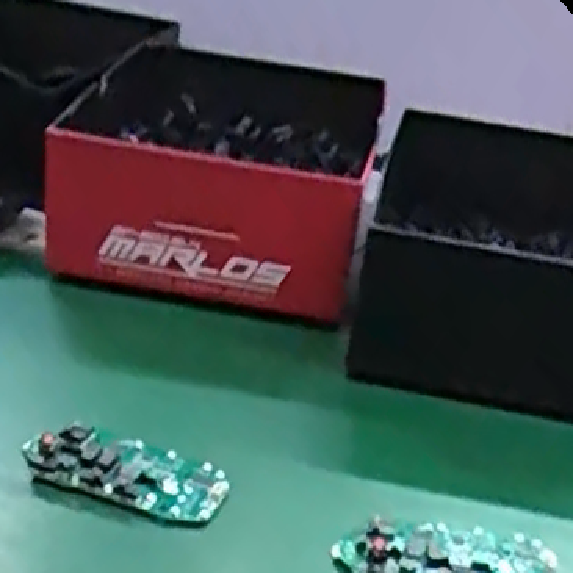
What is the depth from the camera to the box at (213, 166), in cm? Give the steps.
Edges: (45, 145), (363, 201)
Real size parallel to the image plane: about 22.0 cm
Size in the image = sqrt((363 - 45)^2 + (201 - 145)^2) = 323 px
Focal length: about 1080 px
Depth = focal length * real size / size in the image = 1080 * 22.0 / 323 = 73.6 cm
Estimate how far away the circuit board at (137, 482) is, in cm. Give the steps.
Edges: (27, 441), (222, 505)
Real size parallel to the image plane: about 9.8 cm
Size in the image = sqrt((222 - 27)^2 + (505 - 441)^2) = 205 px
Depth = focal length * real size / size in the image = 1080 * 9.8 / 205 = 51.6 cm
